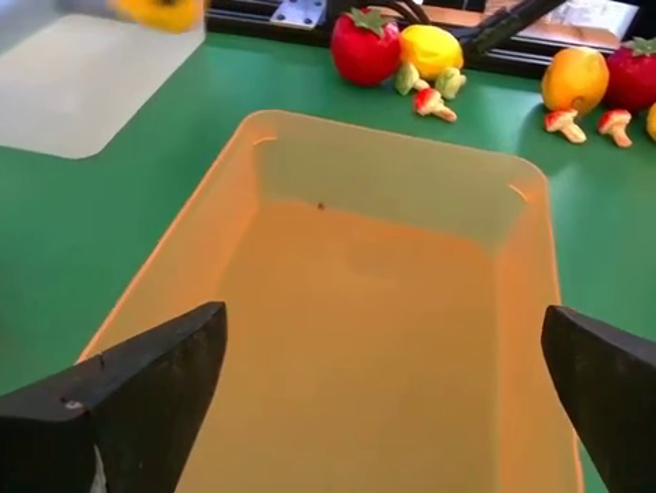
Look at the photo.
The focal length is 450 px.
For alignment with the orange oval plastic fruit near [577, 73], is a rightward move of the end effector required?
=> yes
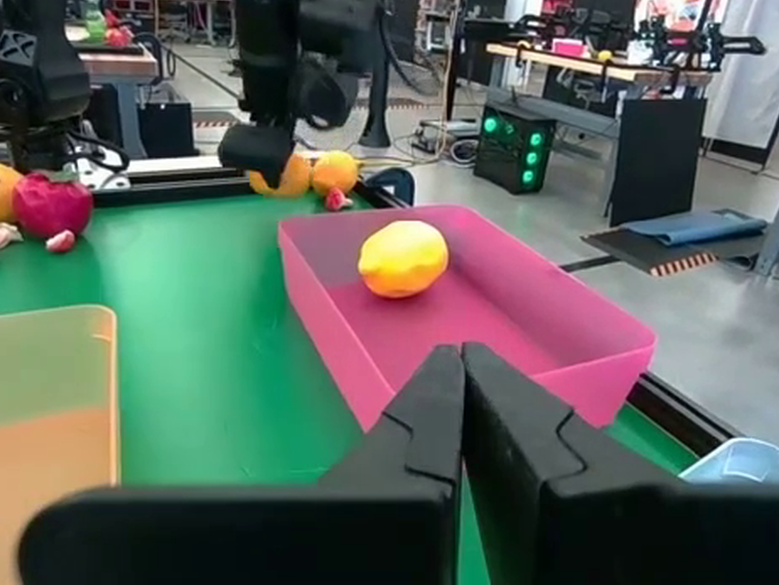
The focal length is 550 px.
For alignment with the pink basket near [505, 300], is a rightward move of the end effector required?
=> yes
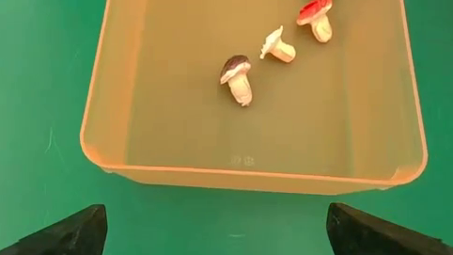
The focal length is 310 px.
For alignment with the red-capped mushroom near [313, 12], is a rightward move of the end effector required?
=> yes
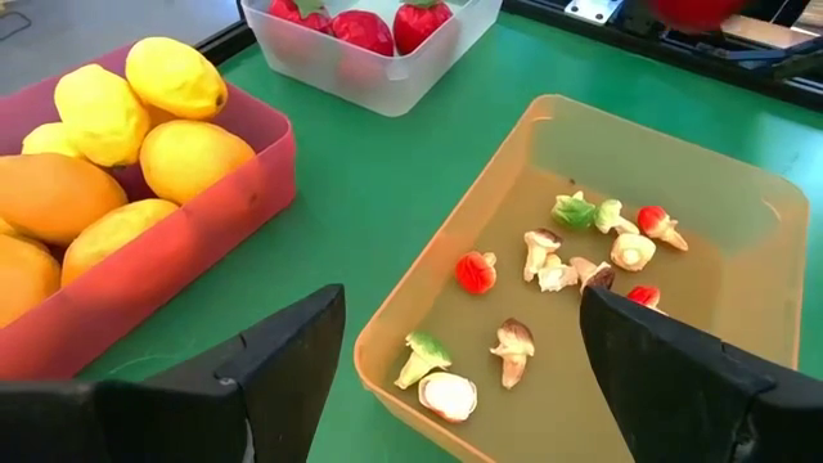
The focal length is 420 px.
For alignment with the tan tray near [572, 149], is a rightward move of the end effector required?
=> yes
